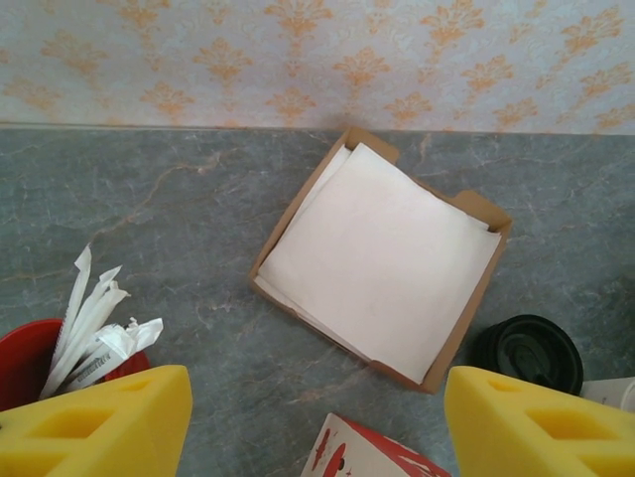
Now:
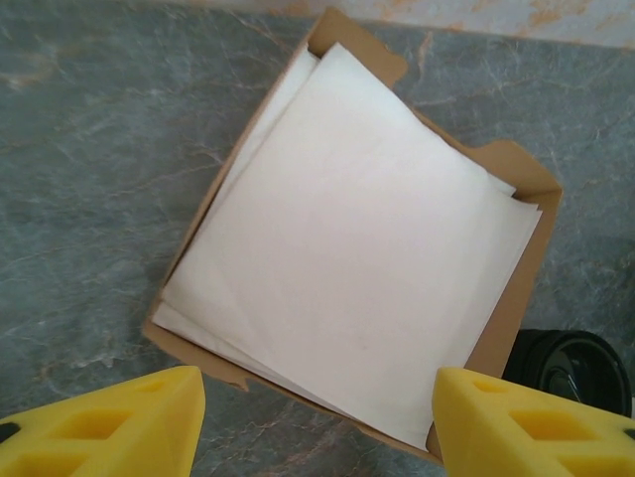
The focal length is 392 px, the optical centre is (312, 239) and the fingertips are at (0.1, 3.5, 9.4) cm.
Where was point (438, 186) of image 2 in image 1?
[429, 222]
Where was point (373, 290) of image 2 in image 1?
[383, 281]
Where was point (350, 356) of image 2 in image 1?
[366, 318]
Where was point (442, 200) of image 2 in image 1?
[432, 230]
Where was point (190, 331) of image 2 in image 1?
[271, 292]
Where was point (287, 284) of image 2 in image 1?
[328, 271]
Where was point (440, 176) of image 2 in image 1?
[431, 215]
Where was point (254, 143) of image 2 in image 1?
[311, 196]
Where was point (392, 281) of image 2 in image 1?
[396, 277]
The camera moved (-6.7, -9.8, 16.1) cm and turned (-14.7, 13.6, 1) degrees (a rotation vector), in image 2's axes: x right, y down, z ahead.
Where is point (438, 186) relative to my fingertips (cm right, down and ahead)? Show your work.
Same point in image 1: (429, 222)
Lens distortion: small
Without the rotation = (429, 222) rotated by (14.7, -13.6, -1) degrees = (334, 119)
Parallax in x = 334 - 438 = -104 px
Pixels from centre = 334 - 312 = 22 px
Depth = (focal length · move right - pixels from centre · move ahead) / parallax = (392 · (-6.7) - 22 · 16.1) / (-104) = (-2626.4 - 354.2) / (-104) = -2980.6 / (-104) = 28.7 cm
Right of the camera = (x - centre x) · depth / focal length = (438 - 312) · 28.7 / 392 = 9.2 cm
Down from the camera = (y - centre y) · depth / focal length = (186 - 239) · 28.7 / 392 = -3.9 cm
From the fingertips = (right, down, depth) - fingertips = (9.2, -3.9, 28.7) - (0.1, 3.5, 9.4) = (9.1, -7.4, 19.3) cm
Is that point where the fingertips would close? no
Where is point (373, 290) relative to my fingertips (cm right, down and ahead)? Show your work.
Same point in image 1: (383, 281)
Lens distortion: small
Without the rotation = (383, 281) rotated by (14.7, -13.6, -1) degrees = (289, 179)
Parallax in y = 179 - 290 = -111 px
Pixels from centre = 179 - 239 = -60 px
Depth = (focal length · move down - pixels from centre · move ahead) / parallax = (392 · (-9.8) - (-60) · 16.1) / (-111) = (-3841.6 - (-966)) / (-111) = -2875.6 / (-111) = 25.9 cm
Right of the camera = (x - centre x) · depth / focal length = (373 - 312) · 25.9 / 392 = 4.0 cm
Down from the camera = (y - centre y) · depth / focal length = (290 - 239) · 25.9 / 392 = 3.4 cm
From the fingertips = (right, down, depth) - fingertips = (4.0, 3.4, 25.9) - (0.1, 3.5, 9.4) = (3.9, -0.1, 16.5) cm
Is that point where the fingertips would close? no
